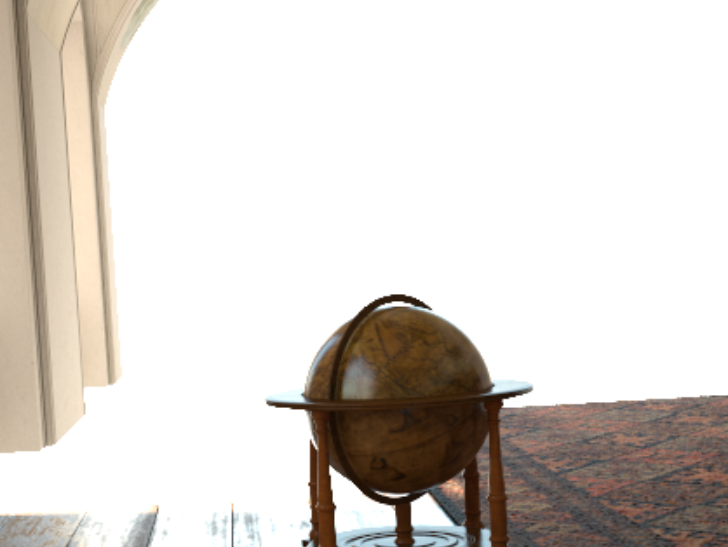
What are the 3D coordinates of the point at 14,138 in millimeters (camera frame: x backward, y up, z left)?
(-14229, 1264, 3240)

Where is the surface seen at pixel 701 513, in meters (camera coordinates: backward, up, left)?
(-9.22, -1.40, -1.95)

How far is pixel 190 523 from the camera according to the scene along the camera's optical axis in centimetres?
975

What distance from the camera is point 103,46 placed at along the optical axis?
73.3 feet

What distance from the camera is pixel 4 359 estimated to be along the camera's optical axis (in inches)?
560

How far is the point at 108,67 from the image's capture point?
22942mm

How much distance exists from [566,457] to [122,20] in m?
12.5

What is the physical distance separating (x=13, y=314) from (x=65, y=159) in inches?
146

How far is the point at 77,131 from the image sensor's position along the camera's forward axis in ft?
72.4

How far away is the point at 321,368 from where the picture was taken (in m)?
7.28

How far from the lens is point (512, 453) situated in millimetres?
12262

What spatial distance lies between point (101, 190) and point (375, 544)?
1573 centimetres

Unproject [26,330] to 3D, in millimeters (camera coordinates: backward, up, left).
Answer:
(-14248, -519, 3152)

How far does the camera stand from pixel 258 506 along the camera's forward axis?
10381 millimetres

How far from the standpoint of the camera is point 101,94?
23157 mm
